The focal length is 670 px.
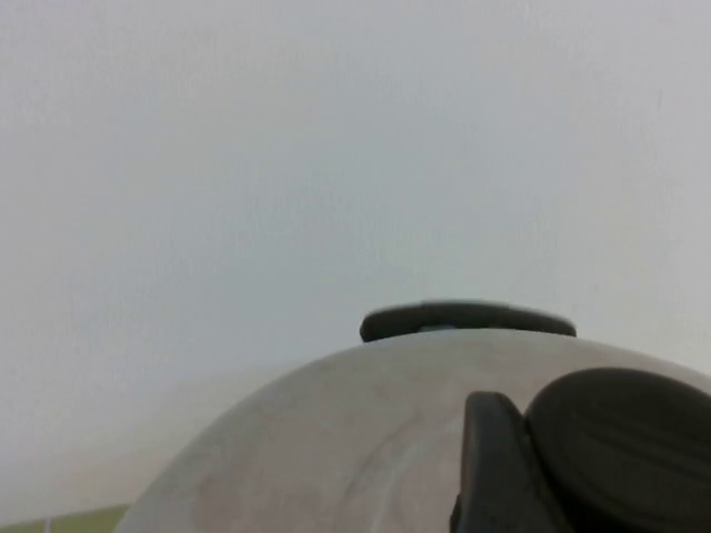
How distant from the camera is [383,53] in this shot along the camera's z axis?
31.0 cm

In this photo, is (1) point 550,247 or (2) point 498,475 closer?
(2) point 498,475

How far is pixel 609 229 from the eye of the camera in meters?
0.392

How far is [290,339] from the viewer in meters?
0.374

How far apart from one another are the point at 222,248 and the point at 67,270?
0.245 feet

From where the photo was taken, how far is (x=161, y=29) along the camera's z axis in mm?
288

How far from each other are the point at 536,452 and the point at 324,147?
25.2 cm

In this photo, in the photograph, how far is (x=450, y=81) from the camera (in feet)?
1.060

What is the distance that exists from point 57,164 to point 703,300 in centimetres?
39.2

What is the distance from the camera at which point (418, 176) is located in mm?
343

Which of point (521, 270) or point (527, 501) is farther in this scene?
point (521, 270)

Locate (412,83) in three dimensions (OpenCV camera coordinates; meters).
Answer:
(0.029, -0.091, 0.320)

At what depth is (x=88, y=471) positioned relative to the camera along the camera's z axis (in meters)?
0.381

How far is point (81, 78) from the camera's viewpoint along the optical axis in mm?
290

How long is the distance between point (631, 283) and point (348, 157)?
20.7cm

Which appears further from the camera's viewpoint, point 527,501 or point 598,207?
point 598,207

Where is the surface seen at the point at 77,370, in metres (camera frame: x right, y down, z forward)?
(-0.143, 0.050, 0.352)

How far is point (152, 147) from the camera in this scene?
1.014ft

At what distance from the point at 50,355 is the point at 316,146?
17.3cm

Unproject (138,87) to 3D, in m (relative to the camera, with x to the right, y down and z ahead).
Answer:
(-0.093, -0.083, 0.296)

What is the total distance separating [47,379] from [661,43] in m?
0.357
